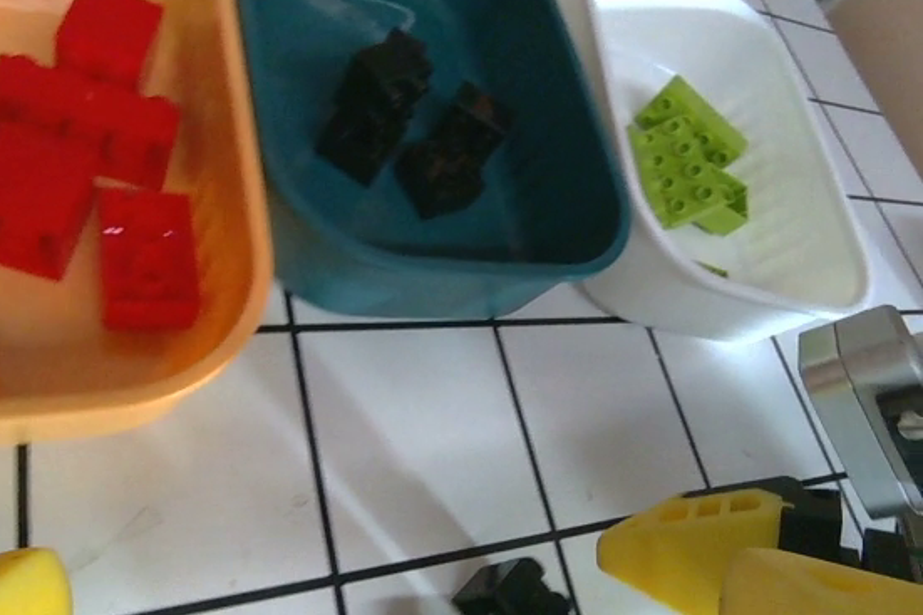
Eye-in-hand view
Tell me whether the jaws would still fall short of the orange tub located at x=211, y=155 once pushed 0.09 m along their axis.
Yep.
how far do I still have to push forward to be even with the white tub located at x=789, y=237
0.308 m.
Quick one: gripper-relative move to the teal tub located at x=521, y=36, all three components?
0.069 m to the right, then 0.062 m up, then 0.315 m forward.
to point at the orange tub located at x=211, y=155 how must the gripper move in left right and up down
0.067 m to the left, then 0.024 m up.
My fingers vs the white tub located at x=789, y=237: how far apart, left to right?
0.237 m to the right.
